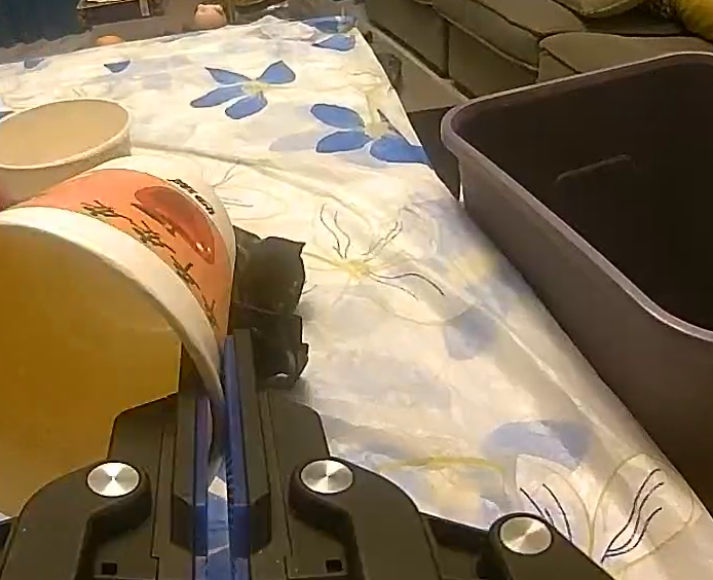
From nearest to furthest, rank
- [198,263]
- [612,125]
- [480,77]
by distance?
1. [198,263]
2. [612,125]
3. [480,77]

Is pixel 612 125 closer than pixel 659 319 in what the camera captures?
No

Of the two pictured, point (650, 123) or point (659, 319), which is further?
point (650, 123)

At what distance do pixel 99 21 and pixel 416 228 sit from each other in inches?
61.91

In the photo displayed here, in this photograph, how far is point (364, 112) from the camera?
0.42 meters

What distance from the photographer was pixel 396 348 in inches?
9.85

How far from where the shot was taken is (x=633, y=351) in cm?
19.9

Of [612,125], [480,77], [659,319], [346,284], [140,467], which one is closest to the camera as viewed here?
[140,467]

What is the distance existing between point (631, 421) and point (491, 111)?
7.66 inches

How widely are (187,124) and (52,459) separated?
1.090 ft

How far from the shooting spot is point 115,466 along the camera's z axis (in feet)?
0.26

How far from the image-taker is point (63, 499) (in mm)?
72

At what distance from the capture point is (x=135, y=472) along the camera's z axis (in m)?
0.08

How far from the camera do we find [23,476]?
0.12 meters

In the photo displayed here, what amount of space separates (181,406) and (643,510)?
0.515ft

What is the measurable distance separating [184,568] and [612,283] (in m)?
0.17

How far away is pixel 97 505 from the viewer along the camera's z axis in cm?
7.2

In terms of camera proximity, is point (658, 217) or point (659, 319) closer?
point (659, 319)

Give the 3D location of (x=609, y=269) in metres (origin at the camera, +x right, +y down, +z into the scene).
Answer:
(0.085, -0.004, 0.201)

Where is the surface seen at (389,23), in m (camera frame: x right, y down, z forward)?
(0.167, -1.066, 2.426)

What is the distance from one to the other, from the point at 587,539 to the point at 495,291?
0.12 meters

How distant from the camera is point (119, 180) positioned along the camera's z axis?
0.13 metres

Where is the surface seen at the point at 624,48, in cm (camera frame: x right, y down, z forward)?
(65.2, -52.4, 132.0)
